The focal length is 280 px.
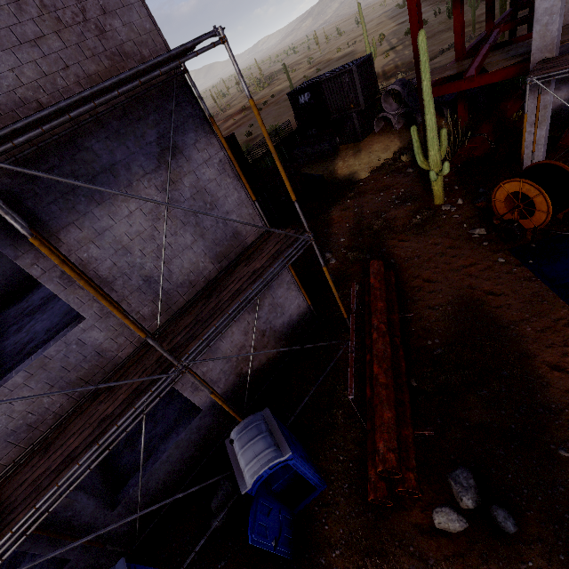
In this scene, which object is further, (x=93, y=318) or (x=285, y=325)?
(x=285, y=325)

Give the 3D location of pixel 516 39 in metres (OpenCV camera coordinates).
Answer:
(9.98, -10.55, 12.26)

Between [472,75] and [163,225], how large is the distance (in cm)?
1261

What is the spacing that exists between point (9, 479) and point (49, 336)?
4.56 meters

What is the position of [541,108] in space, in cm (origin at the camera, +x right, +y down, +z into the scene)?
(922, -632, 1020)

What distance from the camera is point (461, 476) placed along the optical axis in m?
5.62

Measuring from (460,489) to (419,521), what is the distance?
1.05m

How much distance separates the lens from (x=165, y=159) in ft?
19.5

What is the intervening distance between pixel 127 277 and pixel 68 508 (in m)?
5.16

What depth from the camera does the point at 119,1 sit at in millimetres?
4914

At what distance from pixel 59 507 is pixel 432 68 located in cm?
3954

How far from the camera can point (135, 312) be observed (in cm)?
619

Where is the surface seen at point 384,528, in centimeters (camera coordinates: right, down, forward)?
(202, 493, 575)

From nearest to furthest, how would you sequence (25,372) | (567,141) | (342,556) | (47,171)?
1. (47,171)
2. (25,372)
3. (342,556)
4. (567,141)

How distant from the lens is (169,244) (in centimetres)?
635

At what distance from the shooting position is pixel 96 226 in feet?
17.7

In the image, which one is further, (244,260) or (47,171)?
(244,260)

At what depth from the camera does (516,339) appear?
7.32 meters

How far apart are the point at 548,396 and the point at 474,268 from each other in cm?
445

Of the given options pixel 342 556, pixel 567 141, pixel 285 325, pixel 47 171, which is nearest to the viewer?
pixel 47 171

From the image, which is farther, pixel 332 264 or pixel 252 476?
pixel 332 264

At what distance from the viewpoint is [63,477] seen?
436 cm

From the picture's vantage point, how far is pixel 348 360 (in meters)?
8.83
